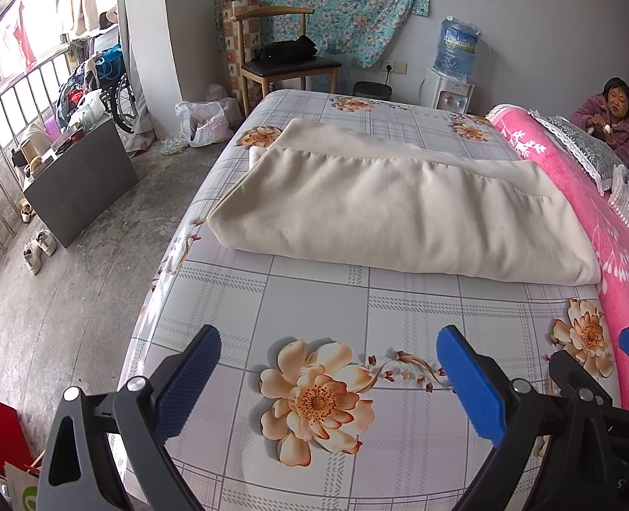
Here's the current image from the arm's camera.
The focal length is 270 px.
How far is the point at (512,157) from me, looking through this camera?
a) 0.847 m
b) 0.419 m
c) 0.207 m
b) 0.419 m
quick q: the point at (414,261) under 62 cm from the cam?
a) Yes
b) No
a) Yes
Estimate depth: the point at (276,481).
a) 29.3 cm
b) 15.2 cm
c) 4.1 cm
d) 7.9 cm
b) 15.2 cm
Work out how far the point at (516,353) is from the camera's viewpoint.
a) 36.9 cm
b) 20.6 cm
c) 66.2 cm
b) 20.6 cm
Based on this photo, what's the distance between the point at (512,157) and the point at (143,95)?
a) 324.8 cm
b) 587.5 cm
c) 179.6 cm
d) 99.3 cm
c) 179.6 cm
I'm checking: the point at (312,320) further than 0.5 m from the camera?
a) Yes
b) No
b) No
